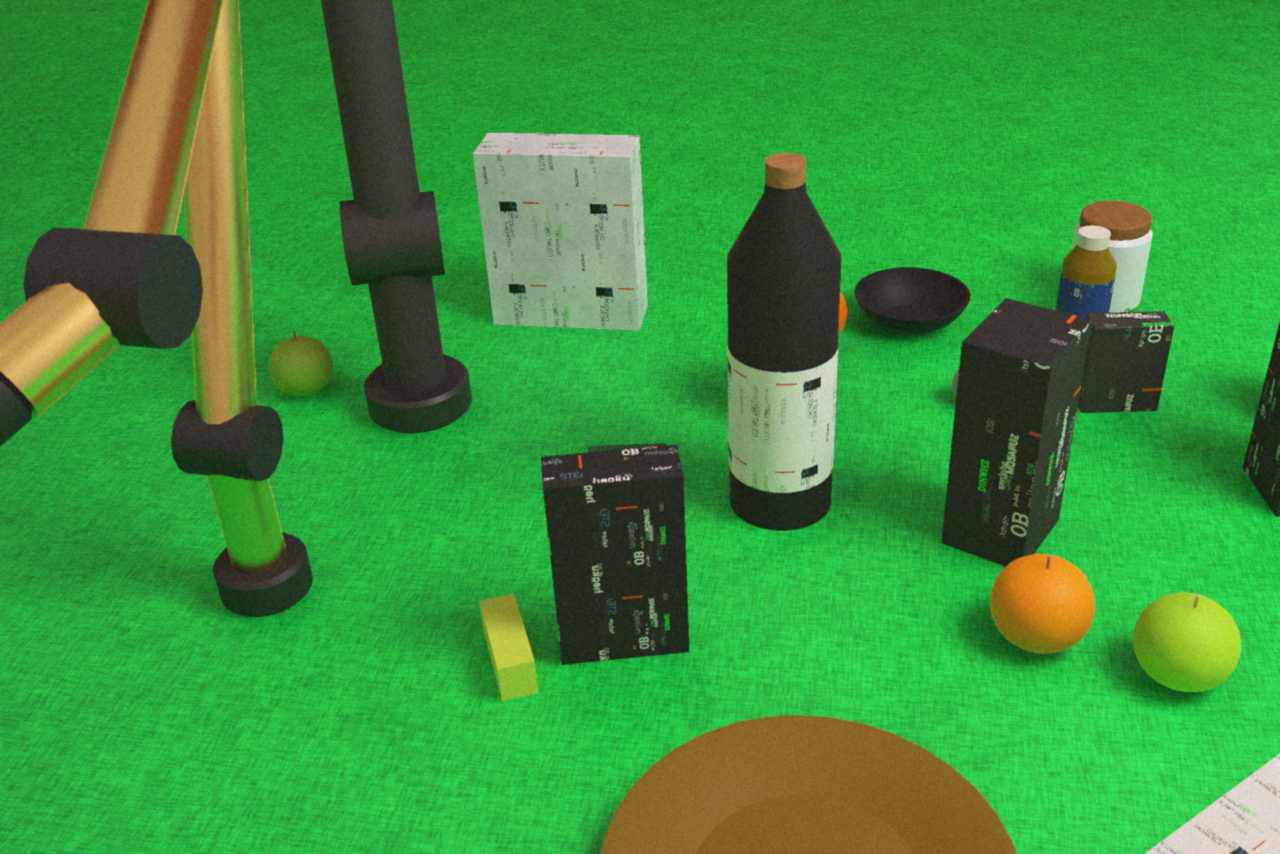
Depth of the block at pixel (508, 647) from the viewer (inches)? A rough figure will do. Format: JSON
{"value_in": 38}
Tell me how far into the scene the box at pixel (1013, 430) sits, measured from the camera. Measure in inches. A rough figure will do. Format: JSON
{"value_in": 39}
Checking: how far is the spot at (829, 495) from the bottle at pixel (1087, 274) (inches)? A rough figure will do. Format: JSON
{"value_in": 16}
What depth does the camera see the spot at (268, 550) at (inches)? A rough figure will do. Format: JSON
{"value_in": 40}
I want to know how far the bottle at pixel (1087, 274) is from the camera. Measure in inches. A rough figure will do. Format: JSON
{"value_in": 51}
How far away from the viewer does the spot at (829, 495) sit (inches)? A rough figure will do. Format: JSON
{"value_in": 44}
